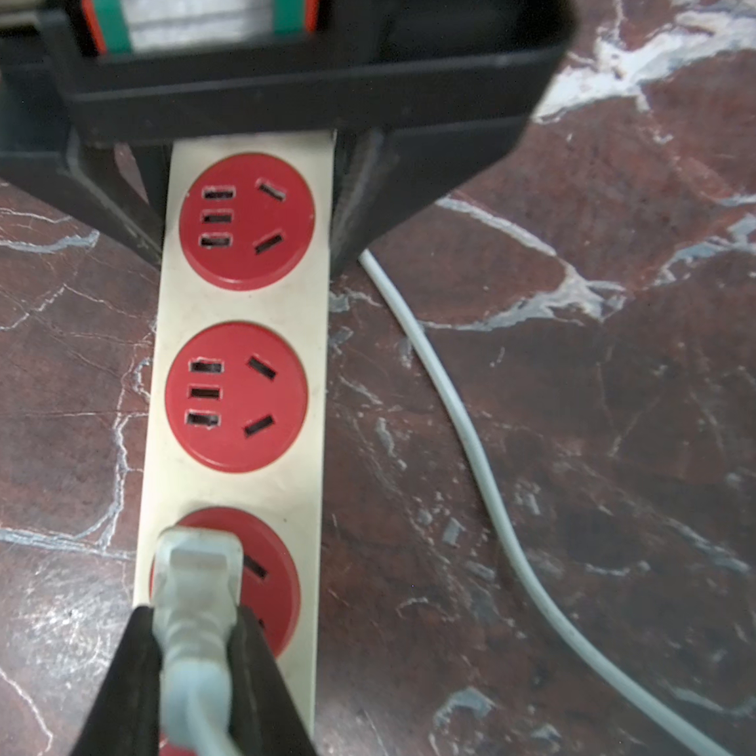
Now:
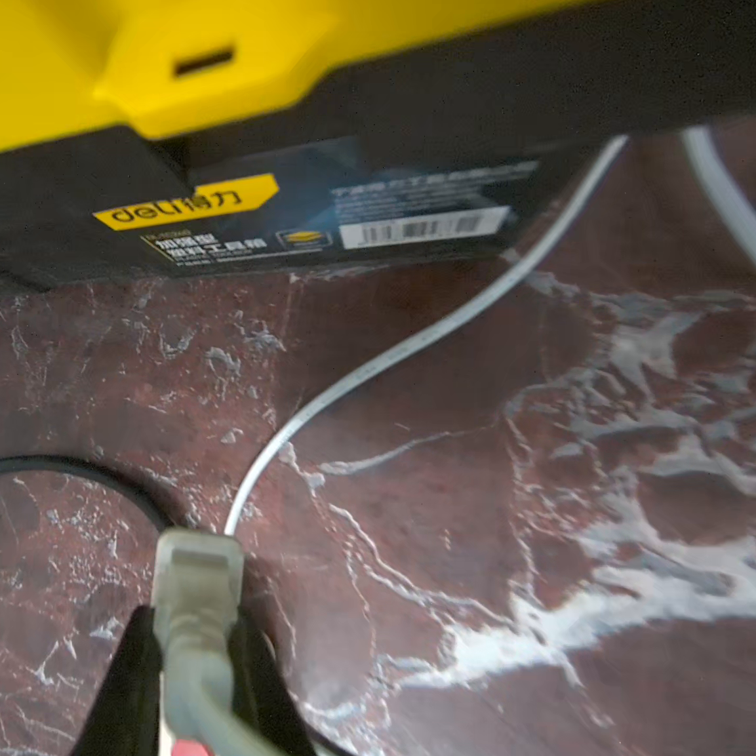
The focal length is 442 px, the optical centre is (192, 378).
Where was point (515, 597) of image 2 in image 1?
[600, 44]
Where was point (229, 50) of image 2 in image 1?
out of view
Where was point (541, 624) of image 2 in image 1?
[621, 65]
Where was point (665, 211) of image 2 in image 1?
out of view
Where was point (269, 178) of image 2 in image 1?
out of view
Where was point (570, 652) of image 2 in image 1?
[643, 87]
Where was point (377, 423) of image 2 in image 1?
out of view
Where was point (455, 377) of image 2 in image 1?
out of view
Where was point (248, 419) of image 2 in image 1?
out of view
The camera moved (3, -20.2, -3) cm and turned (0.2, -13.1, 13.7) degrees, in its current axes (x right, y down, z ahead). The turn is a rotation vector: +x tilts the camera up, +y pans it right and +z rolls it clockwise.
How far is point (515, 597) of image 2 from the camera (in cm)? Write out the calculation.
In image 1: (600, 44)
Lens distortion: small, but non-square pixels can throw off triangulation
Depth ≈ 14.4 cm
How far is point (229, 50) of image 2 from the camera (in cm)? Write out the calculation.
In image 1: out of view, so can't triangulate
Depth ≈ 5.0 cm
